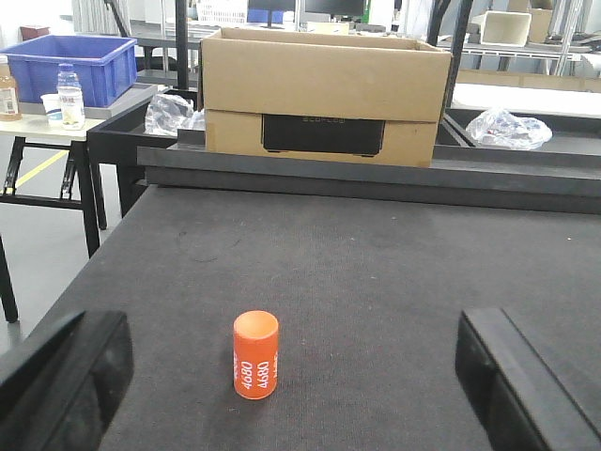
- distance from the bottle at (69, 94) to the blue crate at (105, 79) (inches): 7
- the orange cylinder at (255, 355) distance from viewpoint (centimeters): 44
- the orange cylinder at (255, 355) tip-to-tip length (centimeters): 9
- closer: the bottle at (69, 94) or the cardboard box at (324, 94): cardboard box
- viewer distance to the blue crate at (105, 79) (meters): 1.45
